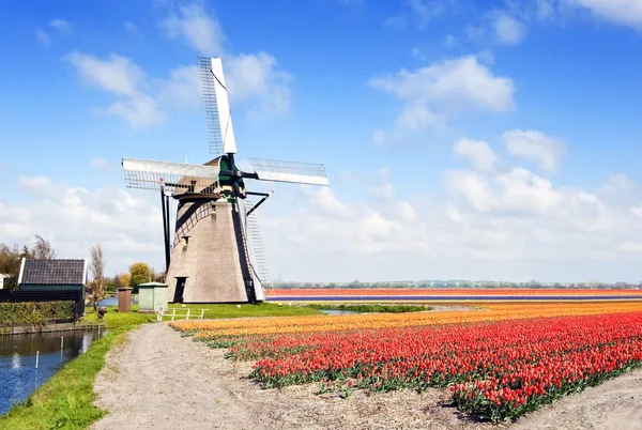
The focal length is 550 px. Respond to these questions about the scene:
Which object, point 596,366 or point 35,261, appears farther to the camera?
point 35,261

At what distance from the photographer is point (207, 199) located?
157 ft

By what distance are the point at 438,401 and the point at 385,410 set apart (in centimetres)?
133

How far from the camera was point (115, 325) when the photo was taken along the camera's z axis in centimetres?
3969

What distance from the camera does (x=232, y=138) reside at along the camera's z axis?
49.7m

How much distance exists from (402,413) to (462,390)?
1492 mm

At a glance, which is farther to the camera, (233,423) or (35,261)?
(35,261)

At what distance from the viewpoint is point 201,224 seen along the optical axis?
156ft

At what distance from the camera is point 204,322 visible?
35062 mm

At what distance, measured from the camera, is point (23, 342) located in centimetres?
3166

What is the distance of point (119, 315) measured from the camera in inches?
1714

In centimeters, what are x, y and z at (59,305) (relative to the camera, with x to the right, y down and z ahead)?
(-1858, 642, 3891)

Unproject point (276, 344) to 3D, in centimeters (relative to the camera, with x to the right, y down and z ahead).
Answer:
(-184, 540, 2273)

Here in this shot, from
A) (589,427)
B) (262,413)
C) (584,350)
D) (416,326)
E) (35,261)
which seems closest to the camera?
(589,427)

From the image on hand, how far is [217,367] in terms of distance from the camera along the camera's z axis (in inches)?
766

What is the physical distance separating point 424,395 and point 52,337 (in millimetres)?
28869

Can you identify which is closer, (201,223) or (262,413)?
(262,413)

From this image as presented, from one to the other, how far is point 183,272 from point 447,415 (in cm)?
3807

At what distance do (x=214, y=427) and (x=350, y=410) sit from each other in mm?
3150

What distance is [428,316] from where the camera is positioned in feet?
132

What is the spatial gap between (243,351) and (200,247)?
26883mm

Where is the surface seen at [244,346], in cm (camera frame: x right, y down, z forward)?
(-323, 554, 2316)

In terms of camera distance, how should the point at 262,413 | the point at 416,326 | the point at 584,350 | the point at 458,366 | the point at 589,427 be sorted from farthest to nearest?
the point at 416,326 → the point at 584,350 → the point at 458,366 → the point at 262,413 → the point at 589,427
